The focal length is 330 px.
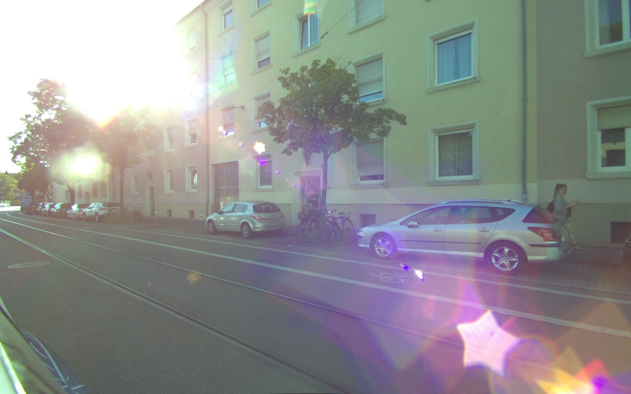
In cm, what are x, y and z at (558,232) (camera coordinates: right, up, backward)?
(470, -69, -621)

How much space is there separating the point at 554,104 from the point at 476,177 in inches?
108

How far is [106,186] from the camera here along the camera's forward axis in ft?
112

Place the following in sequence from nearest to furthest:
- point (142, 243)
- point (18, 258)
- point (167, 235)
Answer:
point (18, 258) < point (142, 243) < point (167, 235)

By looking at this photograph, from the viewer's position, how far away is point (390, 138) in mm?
12483

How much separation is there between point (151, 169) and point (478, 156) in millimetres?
24860

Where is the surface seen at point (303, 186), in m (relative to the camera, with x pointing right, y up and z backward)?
(-0.36, 0.42, -15.95)

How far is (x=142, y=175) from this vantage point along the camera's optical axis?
28257mm

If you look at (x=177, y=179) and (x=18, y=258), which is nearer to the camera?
(x=18, y=258)

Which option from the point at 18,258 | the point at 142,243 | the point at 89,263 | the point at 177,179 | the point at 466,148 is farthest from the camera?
the point at 177,179

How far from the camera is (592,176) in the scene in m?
8.54

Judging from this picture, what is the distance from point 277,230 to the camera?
12.9m

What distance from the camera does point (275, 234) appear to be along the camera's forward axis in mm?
13595

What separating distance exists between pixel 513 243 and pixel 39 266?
414 inches

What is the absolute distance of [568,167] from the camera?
8.91 m

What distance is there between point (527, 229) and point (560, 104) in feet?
15.9

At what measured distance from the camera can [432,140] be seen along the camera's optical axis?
11432 millimetres

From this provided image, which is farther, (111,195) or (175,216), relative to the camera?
(111,195)

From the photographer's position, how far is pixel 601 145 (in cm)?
861

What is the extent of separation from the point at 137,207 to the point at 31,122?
1242 centimetres

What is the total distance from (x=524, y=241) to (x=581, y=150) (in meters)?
4.39

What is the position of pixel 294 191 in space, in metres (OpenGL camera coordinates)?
(-0.76, 0.19, -15.89)

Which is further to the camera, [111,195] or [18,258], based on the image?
[111,195]
